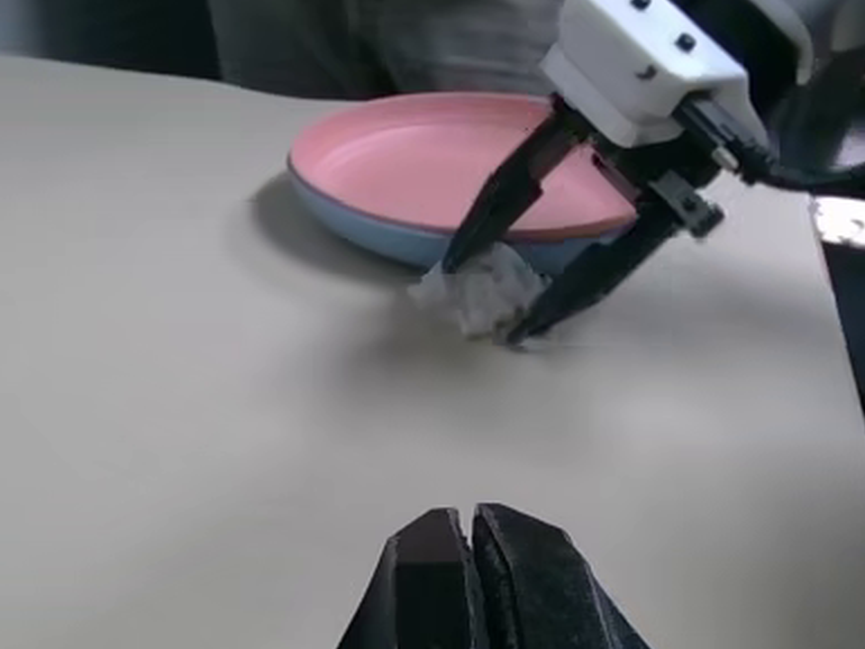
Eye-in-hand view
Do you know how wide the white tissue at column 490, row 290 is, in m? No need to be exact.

0.04 metres.

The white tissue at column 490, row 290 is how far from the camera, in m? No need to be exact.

0.35 metres.

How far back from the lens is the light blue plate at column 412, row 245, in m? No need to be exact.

0.38 metres.

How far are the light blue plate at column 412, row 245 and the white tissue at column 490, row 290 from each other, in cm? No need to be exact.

5 centimetres.

